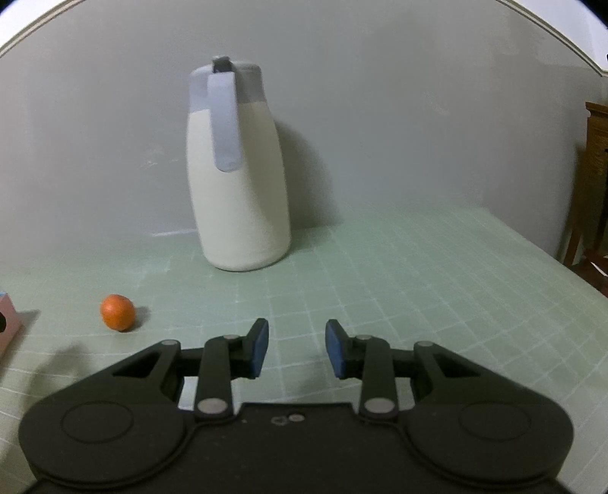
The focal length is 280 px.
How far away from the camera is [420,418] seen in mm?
49

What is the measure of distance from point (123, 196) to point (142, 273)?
155 millimetres

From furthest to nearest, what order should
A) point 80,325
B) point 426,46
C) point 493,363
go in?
point 426,46, point 80,325, point 493,363

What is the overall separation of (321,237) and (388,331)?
217mm

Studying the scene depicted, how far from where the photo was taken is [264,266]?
1.199 feet

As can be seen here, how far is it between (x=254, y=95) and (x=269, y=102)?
0.382 feet

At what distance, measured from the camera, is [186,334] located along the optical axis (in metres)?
0.263

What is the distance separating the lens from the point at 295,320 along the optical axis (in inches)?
10.81

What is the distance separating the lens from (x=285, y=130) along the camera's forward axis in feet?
1.350

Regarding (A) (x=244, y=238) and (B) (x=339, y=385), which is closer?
(B) (x=339, y=385)

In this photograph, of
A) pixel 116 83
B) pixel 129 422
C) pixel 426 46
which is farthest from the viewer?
pixel 426 46

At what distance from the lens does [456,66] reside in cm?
37.9

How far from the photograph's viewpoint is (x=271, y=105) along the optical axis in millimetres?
390

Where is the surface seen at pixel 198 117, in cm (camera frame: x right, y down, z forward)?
(-11.5, -16.3, 28.6)

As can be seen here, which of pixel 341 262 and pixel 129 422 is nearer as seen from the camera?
pixel 129 422

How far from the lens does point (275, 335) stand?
0.848 feet

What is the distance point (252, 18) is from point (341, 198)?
1.134 ft

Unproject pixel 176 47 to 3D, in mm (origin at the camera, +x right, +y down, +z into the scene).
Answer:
(-191, -332, 325)

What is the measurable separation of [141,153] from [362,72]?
15.22 inches

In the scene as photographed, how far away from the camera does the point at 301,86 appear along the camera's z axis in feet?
1.257

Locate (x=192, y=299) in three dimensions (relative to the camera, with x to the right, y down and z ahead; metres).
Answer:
(-0.124, 0.049, 0.316)

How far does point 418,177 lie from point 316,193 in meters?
0.195
